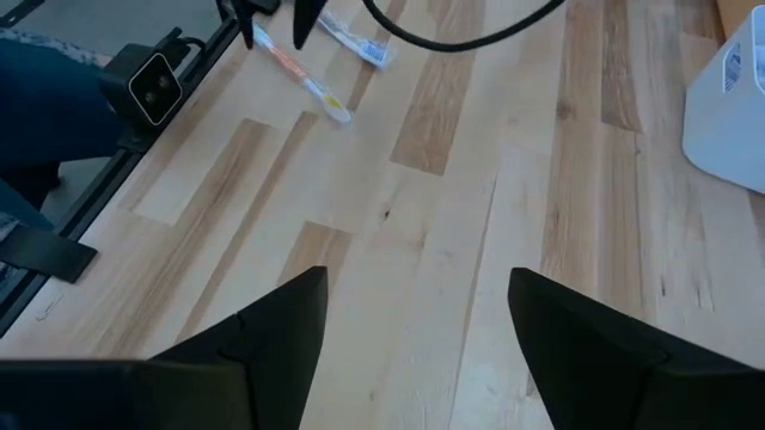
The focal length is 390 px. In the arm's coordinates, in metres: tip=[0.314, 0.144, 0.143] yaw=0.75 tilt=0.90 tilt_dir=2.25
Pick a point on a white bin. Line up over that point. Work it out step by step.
White bin: pixel (723, 135)
Going straight down, the gripper lands at: (378, 372)
Error right in the image ≈ 0.283 m
Error up in the image ≈ 0.182 m
Image right, in the arm's axes = (cos(yaw), sin(yaw)) = (cos(0.75), sin(0.75)) = (0.732, 0.682)
Image up, in the arm's axes = (-sin(yaw), cos(yaw)) = (-0.682, 0.732)
Move = error right × image right + error up × image up = 0.283 × (0.732, 0.682) + 0.182 × (-0.682, 0.732) = (0.083, 0.326) m
Goal = tip + move = (0.314, 0.144) + (0.083, 0.326) = (0.397, 0.470) m
Distance to move = √(0.083² + 0.326²) = 0.336 m
Lined up to begin with (within 0.02 m)? 0.336 ≥ 0.02, so no
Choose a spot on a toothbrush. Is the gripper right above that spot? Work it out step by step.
Toothbrush: pixel (332, 106)
Going straight down, the gripper lands at: (378, 372)
Error right in the image ≈ -0.043 m
Error up in the image ≈ 0.223 m
Image right, in the arm's axes = (cos(yaw), sin(yaw)) = (cos(0.75), sin(0.75)) = (0.732, 0.682)
Image up, in the arm's axes = (-sin(yaw), cos(yaw)) = (-0.682, 0.732)
Move = error right × image right + error up × image up = -0.043 × (0.732, 0.682) + 0.223 × (-0.682, 0.732) = (-0.184, 0.134) m
Goal = tip + move = (0.314, 0.144) + (-0.184, 0.134) = (0.130, 0.278) m
Distance to move = √((-0.184)² + 0.134²) = 0.228 m
Lined up (within 0.02 m)? 0.228 ≥ 0.02, so no
